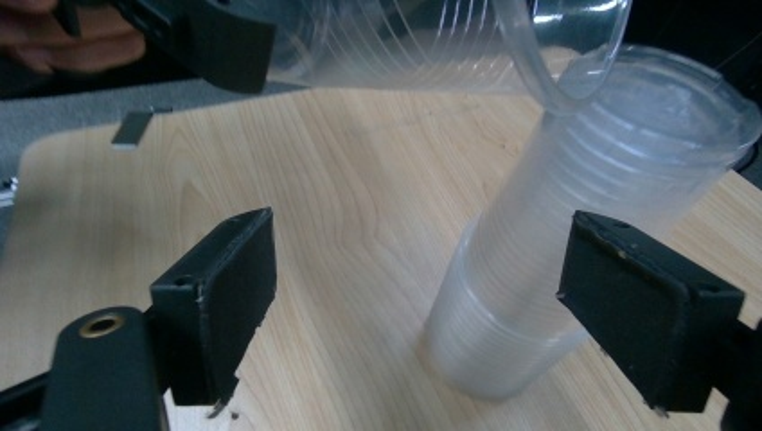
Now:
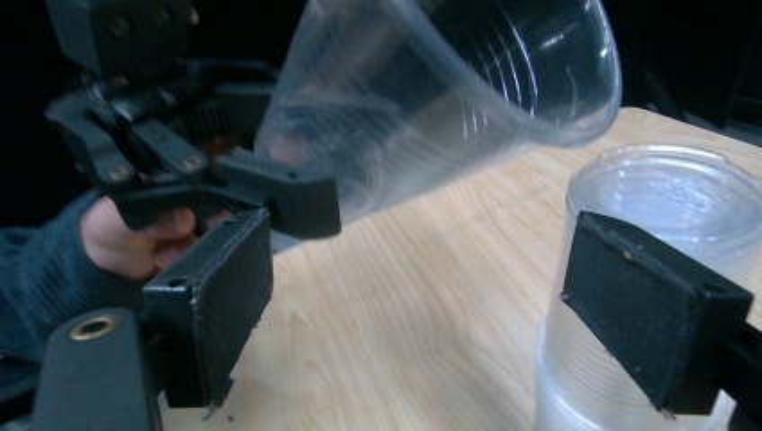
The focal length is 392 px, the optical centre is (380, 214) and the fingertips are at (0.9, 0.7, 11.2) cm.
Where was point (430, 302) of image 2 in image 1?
[343, 195]
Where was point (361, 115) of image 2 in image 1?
out of view
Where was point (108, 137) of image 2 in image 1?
out of view
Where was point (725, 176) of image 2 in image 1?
[715, 96]
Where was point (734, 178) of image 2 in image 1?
[723, 99]
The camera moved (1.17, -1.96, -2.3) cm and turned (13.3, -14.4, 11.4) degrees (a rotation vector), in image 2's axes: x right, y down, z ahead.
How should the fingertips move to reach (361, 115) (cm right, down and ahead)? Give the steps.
In image 1: out of view, so can't triangulate
Depth by eye ≈ 8.4 cm
Right of the camera = (x - centre x) · depth / focal length = (361 - 380) · 8.4 / 392 = -0.4 cm
Down from the camera = (y - centre y) · depth / focal length = (115 - 214) · 8.4 / 392 = -2.1 cm
Offset = (right, down, depth) - fingertips = (-0.4, -2.1, 8.4) - (0.9, 0.7, 11.2) = (-1.3, -2.8, -2.8) cm
Between the fingers? no
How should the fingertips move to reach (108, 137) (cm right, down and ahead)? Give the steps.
In image 1: out of view, so can't triangulate
Depth by eye ≈ 13.9 cm
Right of the camera = (x - centre x) · depth / focal length = (108 - 380) · 13.9 / 392 = -9.6 cm
Down from the camera = (y - centre y) · depth / focal length = (137 - 214) · 13.9 / 392 = -2.7 cm
Offset = (right, down, depth) - fingertips = (-9.6, -2.7, 13.9) - (0.9, 0.7, 11.2) = (-10.5, -3.4, 2.7) cm
Between the fingers? no
